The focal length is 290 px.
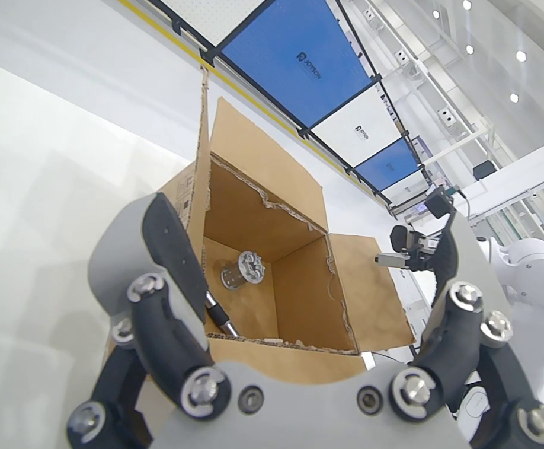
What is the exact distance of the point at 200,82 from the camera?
208.5cm

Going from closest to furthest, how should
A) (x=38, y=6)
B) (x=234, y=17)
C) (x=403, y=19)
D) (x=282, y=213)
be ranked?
(x=282, y=213) < (x=38, y=6) < (x=234, y=17) < (x=403, y=19)

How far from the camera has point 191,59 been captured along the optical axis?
213.6 cm

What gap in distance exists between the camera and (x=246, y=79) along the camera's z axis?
2.605m

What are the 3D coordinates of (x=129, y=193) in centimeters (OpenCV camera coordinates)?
(-21.7, -4.7, 45.4)

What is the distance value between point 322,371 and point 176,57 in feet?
7.362

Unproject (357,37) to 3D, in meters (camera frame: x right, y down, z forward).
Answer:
(0.775, -1.739, 2.390)

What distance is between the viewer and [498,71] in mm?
5762

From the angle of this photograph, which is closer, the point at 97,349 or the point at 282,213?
the point at 97,349

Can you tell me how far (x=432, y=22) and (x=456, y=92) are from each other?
194.3 centimetres

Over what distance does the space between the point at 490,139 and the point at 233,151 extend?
8.019m

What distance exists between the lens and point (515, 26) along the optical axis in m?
5.369

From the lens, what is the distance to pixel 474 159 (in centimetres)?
619.0

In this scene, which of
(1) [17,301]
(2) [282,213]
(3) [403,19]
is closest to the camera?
(1) [17,301]

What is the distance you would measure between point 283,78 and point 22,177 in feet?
8.925

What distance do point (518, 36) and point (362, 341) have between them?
8776mm

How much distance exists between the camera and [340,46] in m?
2.434

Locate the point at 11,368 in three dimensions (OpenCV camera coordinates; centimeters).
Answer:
(-23.4, 12.9, 27.8)

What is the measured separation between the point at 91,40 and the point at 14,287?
1613mm

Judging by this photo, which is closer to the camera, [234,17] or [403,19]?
[234,17]

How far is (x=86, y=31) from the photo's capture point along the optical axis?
140.8cm

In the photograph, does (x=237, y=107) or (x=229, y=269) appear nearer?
(x=229, y=269)

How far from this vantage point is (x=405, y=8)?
6.379 m
